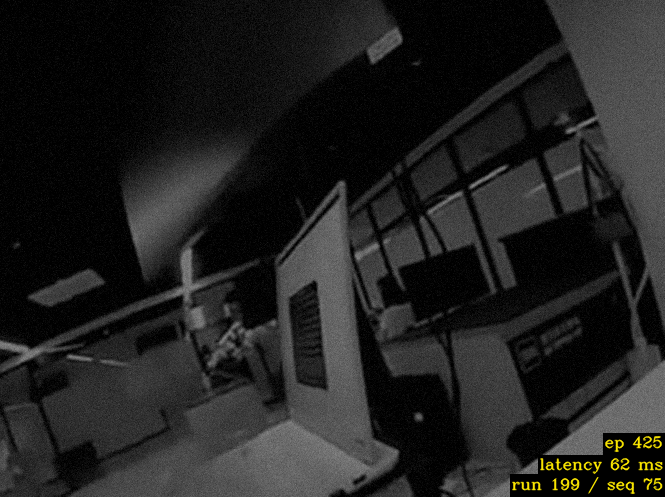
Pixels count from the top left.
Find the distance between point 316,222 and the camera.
About 0.48 m
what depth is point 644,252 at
About 2.10 m
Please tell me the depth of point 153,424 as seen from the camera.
About 5.05 m
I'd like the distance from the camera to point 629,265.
About 2.18 m
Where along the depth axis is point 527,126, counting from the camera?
About 3.54 m
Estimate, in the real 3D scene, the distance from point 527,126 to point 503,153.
About 0.37 m
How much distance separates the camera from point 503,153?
About 3.85 m
